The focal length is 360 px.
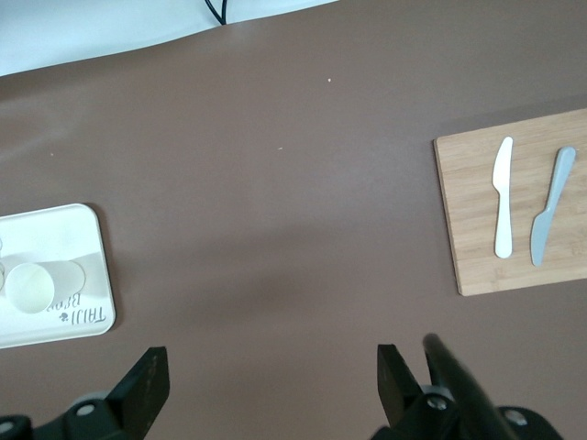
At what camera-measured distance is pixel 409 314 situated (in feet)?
1.791

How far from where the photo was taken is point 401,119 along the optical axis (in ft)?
1.746

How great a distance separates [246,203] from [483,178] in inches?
14.02

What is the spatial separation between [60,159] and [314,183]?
0.424m

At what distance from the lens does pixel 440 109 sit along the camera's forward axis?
1.727 feet

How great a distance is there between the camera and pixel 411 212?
0.538 meters

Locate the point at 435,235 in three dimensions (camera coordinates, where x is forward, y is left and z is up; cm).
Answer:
(53.6, -21.1, -2.1)

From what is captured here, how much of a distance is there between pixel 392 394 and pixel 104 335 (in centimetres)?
60.6

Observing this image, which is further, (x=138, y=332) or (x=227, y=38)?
(x=138, y=332)

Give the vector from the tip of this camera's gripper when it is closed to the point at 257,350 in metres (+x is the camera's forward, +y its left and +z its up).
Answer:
(0.407, 0.051, -0.149)

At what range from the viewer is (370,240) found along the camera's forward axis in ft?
1.790

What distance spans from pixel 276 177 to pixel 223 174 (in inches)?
3.34

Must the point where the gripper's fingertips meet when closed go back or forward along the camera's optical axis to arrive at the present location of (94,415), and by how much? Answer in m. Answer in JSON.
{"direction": "back", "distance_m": 0.063}

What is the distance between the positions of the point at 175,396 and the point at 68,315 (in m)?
0.227

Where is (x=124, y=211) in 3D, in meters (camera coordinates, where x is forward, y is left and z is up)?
(0.579, 0.281, 0.017)

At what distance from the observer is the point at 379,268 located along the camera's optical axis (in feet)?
1.793

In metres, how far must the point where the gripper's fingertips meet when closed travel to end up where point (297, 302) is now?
0.403

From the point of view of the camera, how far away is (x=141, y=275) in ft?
1.912

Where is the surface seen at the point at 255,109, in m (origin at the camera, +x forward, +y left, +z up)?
(0.551, 0.063, 0.174)

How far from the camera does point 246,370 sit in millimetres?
575

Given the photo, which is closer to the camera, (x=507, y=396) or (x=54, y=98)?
(x=507, y=396)

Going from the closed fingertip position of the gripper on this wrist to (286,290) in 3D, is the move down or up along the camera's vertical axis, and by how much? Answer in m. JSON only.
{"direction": "down", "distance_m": 0.049}

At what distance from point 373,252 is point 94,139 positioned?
486 mm

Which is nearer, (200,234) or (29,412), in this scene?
(200,234)

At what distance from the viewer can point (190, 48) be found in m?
0.556
